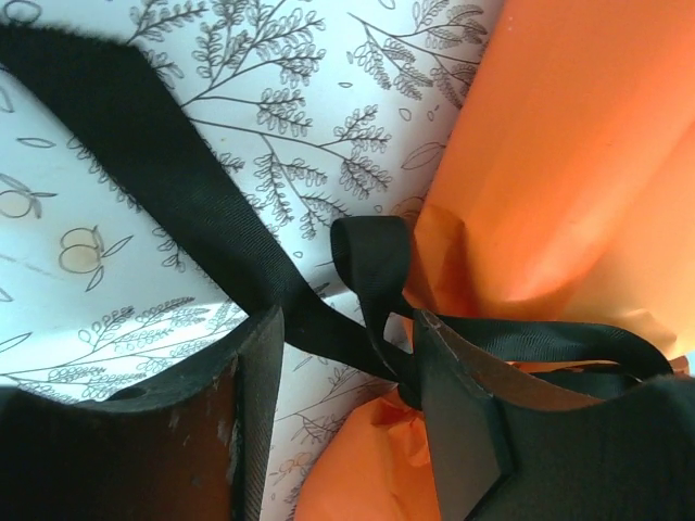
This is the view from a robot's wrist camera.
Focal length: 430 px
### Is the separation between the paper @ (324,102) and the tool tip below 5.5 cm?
No.

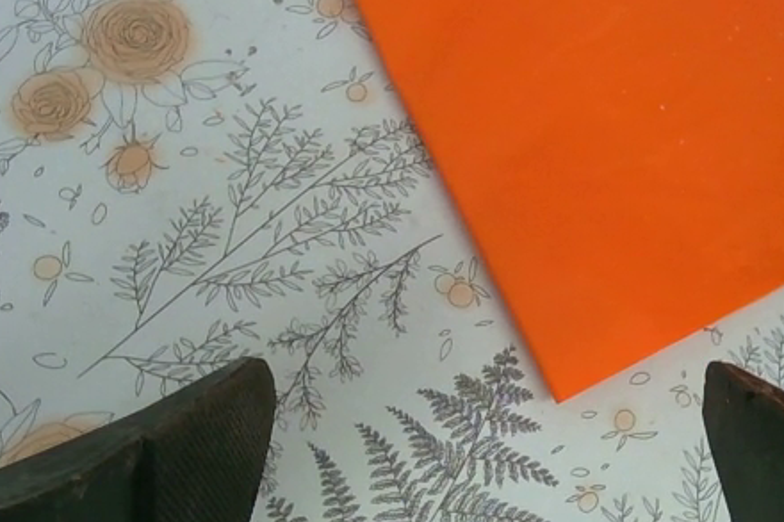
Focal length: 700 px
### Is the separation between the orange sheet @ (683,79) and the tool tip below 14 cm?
No.

